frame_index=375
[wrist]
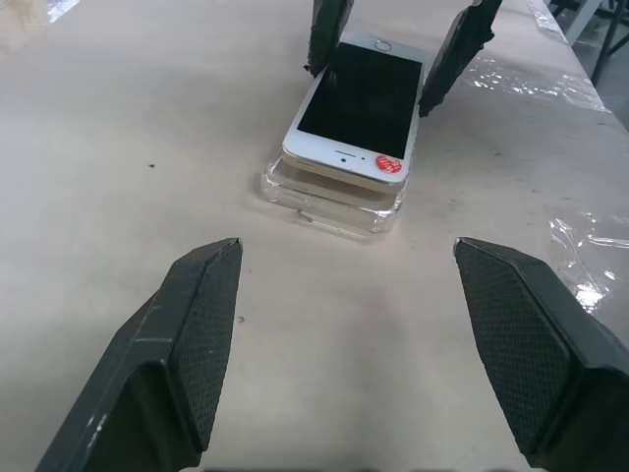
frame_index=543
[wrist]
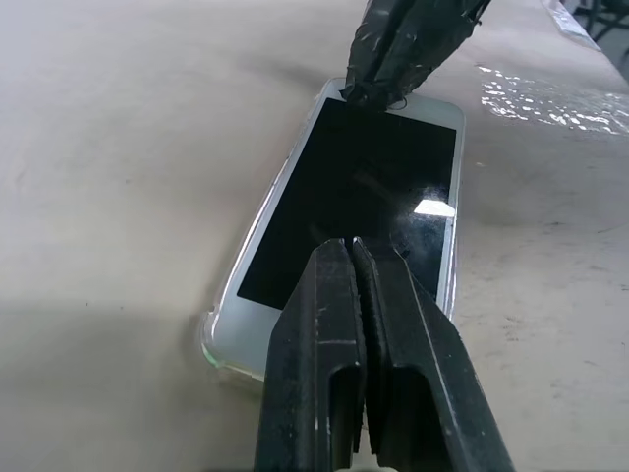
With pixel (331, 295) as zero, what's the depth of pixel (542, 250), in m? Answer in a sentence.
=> The distance from the camera to pixel (542, 250) exceeds that to pixel (331, 295) by 0.054 metres.
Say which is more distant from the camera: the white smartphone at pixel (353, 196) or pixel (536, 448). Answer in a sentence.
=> Looking at the white smartphone at pixel (353, 196) and pixel (536, 448), the one further back is the white smartphone at pixel (353, 196).
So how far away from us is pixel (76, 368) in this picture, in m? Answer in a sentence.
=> Relative to the camera, pixel (76, 368) sits at a depth of 0.085 metres.
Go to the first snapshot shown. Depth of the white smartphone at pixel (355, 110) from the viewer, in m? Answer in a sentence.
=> The z-distance from the camera to the white smartphone at pixel (355, 110) is 0.176 metres.
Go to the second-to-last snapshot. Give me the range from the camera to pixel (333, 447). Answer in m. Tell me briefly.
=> From the lens, pixel (333, 447) is about 0.098 metres away.
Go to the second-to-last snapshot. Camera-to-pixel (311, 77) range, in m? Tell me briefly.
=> Pixel (311, 77) has a depth from the camera of 0.212 metres.
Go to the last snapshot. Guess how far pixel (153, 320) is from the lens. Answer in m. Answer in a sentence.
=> The estimated depth of pixel (153, 320) from the camera is 0.094 metres.
